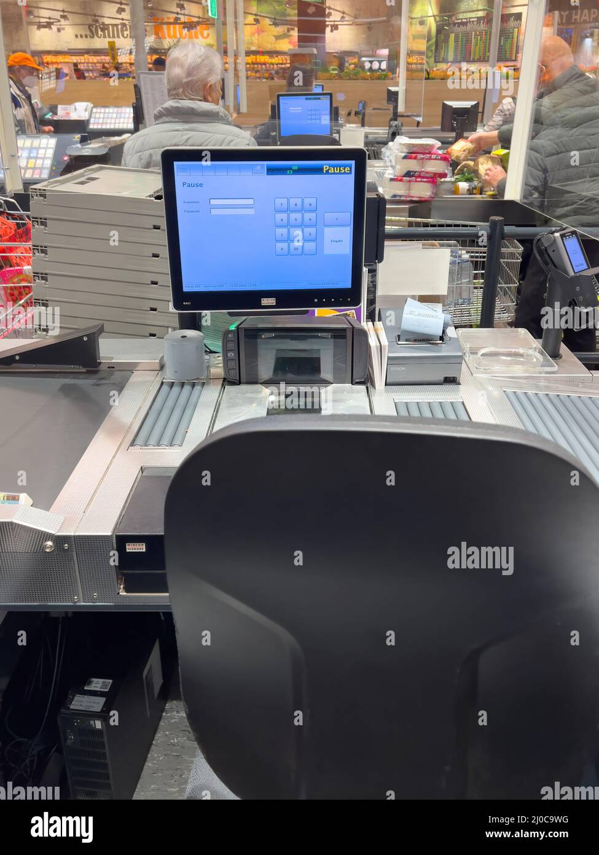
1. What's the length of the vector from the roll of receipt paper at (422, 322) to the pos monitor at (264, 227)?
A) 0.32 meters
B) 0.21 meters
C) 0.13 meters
A) 0.32 meters
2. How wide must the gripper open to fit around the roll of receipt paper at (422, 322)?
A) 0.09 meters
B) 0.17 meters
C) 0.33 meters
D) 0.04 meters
A) 0.09 meters
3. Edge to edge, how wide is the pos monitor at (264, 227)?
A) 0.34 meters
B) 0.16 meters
A) 0.34 meters
